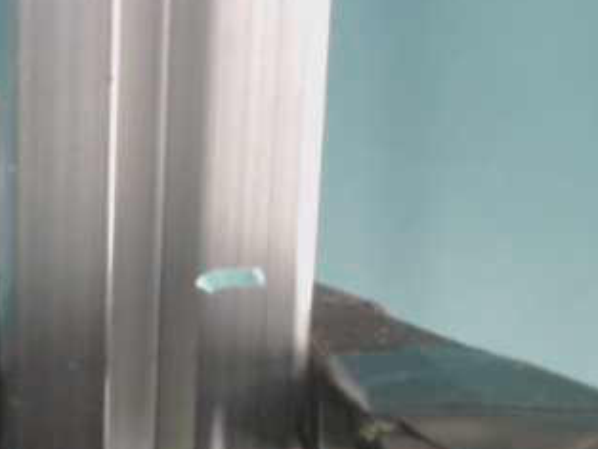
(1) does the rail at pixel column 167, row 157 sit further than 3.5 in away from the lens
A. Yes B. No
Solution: A.
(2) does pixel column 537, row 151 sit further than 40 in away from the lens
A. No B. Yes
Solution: A.
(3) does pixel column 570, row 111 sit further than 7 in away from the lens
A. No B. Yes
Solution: B.
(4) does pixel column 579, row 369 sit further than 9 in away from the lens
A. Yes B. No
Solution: A.
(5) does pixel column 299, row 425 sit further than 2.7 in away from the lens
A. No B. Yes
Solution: B.
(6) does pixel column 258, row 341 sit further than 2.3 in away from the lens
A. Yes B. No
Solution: A.
